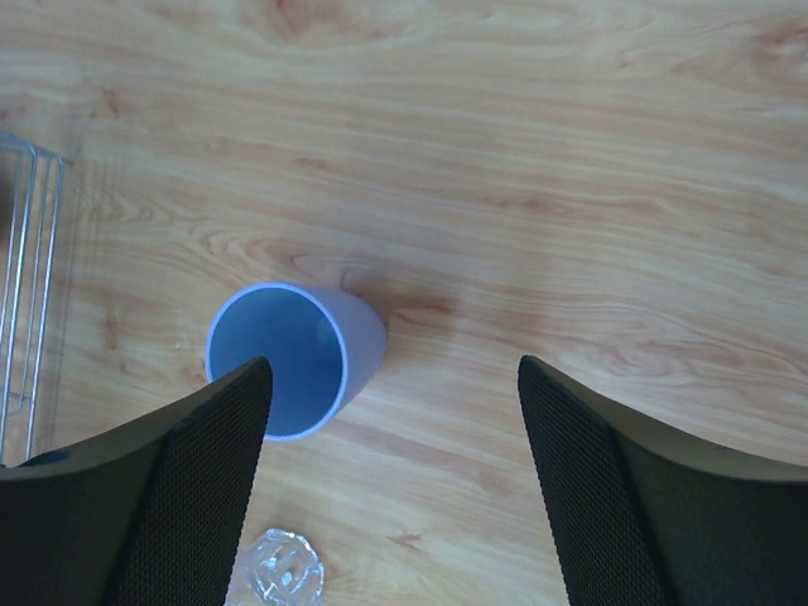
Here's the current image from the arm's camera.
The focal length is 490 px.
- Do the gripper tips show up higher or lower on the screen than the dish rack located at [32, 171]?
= lower
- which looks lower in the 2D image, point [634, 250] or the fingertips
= the fingertips
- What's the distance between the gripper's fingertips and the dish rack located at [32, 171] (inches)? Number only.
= 16.3
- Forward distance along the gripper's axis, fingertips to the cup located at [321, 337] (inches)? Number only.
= 4.7
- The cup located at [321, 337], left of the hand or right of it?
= left
